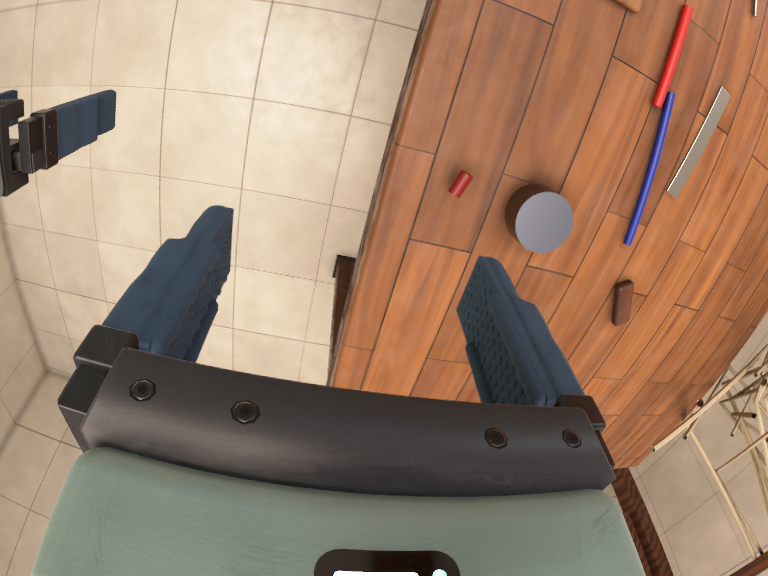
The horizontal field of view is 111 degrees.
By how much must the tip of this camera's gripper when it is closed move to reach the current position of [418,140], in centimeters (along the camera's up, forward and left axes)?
(16.4, 29.3, -5.3)

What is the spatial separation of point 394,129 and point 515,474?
487 mm

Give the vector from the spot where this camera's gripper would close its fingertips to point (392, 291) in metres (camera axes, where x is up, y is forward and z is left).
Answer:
(-0.015, 0.412, -0.024)

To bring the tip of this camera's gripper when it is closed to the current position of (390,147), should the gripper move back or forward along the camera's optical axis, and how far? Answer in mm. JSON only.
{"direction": "forward", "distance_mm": 336}

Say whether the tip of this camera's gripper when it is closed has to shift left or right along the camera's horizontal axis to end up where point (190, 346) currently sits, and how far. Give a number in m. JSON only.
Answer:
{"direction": "left", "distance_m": 0.045}

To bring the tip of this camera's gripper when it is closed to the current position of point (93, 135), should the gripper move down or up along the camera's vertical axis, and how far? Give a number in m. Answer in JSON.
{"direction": "up", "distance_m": 0.085}

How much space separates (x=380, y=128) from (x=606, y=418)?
100.8 centimetres

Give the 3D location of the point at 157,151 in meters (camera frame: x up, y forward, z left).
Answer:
(0.448, 1.104, 0.743)

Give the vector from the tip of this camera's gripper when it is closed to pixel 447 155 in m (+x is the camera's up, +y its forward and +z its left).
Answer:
(0.150, 0.304, -0.089)

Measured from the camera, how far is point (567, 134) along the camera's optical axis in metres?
0.443

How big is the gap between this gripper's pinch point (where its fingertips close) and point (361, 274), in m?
0.398

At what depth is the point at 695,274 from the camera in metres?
0.581

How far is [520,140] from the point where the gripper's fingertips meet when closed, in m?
0.387

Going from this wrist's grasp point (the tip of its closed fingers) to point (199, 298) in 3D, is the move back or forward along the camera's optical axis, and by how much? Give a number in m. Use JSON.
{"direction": "back", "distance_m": 0.041}

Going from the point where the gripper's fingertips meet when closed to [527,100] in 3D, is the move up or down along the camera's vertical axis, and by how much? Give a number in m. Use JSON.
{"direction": "up", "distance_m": 0.215}

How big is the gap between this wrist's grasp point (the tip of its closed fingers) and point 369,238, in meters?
0.376

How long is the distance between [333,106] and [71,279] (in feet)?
4.343

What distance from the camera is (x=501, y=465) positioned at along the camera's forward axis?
2.39 inches

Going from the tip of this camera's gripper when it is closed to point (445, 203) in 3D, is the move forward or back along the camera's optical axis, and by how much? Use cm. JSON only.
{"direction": "forward", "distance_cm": 34.0}

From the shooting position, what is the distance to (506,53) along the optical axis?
387 millimetres
